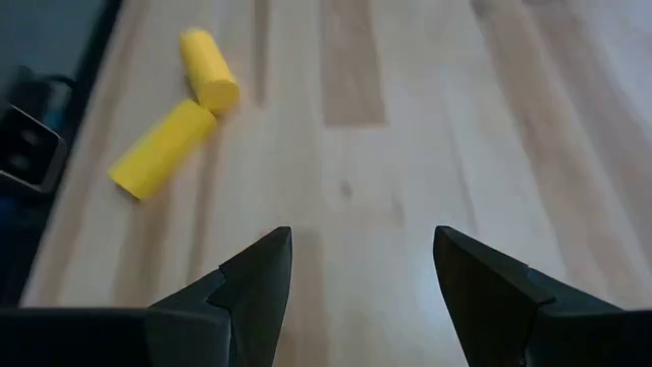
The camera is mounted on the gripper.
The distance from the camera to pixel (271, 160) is 22.7cm.
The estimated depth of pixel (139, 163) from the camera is 21.5cm.
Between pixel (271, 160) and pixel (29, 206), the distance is 16.1cm.
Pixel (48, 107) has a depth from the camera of 23.6cm.
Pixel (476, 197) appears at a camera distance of 20.6cm.
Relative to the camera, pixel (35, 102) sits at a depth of 22.2cm.
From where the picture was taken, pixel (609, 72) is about 24.3cm away.
